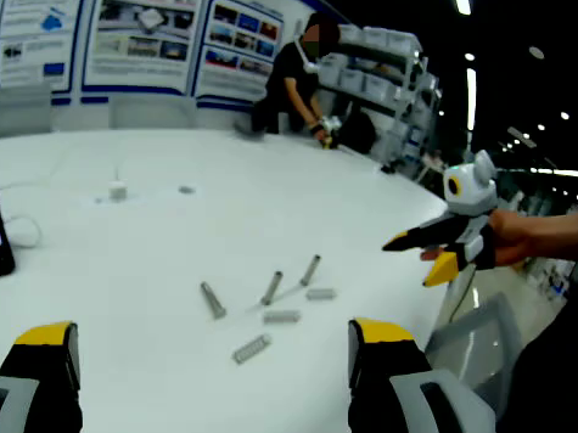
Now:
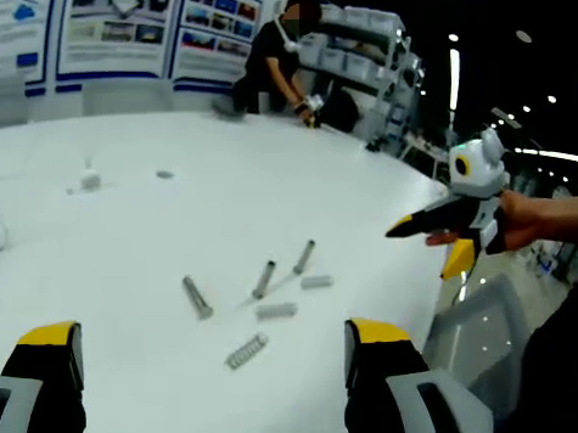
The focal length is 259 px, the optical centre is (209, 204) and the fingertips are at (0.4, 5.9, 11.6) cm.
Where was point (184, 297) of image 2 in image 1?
[200, 298]
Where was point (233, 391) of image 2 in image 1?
[238, 388]
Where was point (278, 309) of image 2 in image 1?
[283, 315]
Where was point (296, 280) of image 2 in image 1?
[301, 291]
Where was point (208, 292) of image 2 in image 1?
[221, 295]
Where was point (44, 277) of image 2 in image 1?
[72, 276]
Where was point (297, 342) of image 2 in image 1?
[300, 346]
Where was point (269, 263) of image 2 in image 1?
[277, 273]
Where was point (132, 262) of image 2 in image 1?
[153, 266]
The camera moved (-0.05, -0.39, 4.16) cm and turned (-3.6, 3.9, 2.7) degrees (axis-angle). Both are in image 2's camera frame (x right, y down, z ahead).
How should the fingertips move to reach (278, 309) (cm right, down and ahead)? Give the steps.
Same point in image 1: (283, 315)
Lens distortion: too large to triangulate
Estimated depth: about 29.0 cm
Right of the camera: about 8.3 cm
Down from the camera: about 12.9 cm
From the fingertips = (right, down, depth) - fingertips = (8.3, 12.9, 29.0) - (0.4, 5.9, 11.6) = (7.9, 7.0, 17.4) cm
Would closing now pinch that exact spot? no
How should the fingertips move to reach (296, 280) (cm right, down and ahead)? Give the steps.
Same point in image 1: (301, 291)
Lens distortion: too large to triangulate
Estimated depth: about 35.0 cm
Right of the camera: about 12.6 cm
Down from the camera: about 11.1 cm
From the fingertips = (right, down, depth) - fingertips = (12.6, 11.1, 35.0) - (0.4, 5.9, 11.6) = (12.2, 5.2, 23.4) cm
Would closing now pinch that exact spot? no
